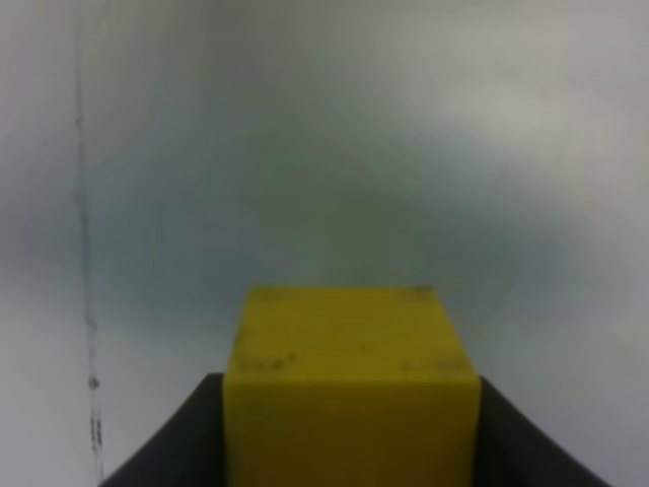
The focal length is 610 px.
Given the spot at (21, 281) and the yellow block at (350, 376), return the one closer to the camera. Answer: yellow block at (350, 376)
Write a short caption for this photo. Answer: A worn yellow block between dark gripper fingers over a pale grey surface.
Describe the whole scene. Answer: A scuffed yellow block sits at the bottom of the view, with dark gripper parts visible on either side of it. Behind it is a smooth, pale grey surface with soft shadows and reflections. A thin dark line runs down the left side of the surface.
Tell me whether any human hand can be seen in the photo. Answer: No, there is no human hand in view.
